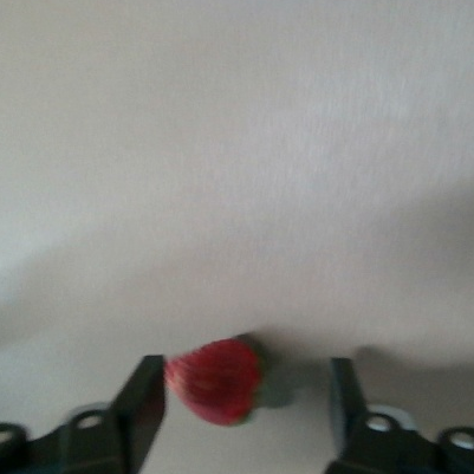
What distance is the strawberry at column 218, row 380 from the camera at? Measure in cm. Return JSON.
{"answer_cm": 16}
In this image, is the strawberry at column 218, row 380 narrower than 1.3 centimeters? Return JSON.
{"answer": false}
